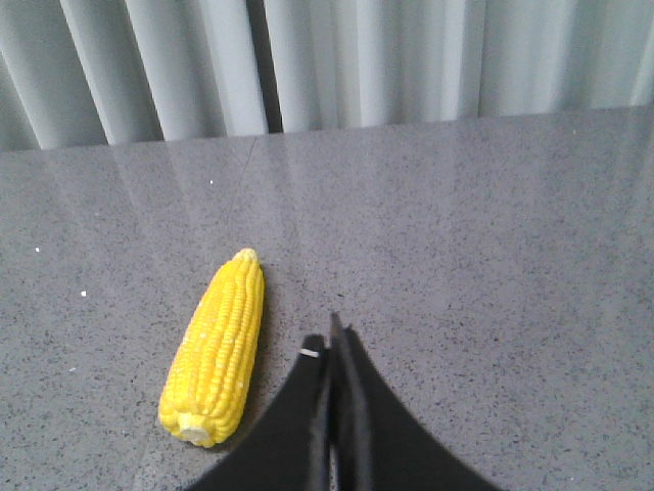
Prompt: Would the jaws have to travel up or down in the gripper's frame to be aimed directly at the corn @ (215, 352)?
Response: Move down.

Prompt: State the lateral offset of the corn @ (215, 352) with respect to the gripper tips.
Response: 7.3 cm to the left, more or less.

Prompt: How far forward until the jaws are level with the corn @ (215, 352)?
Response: 17.5 cm in the pointing direction.

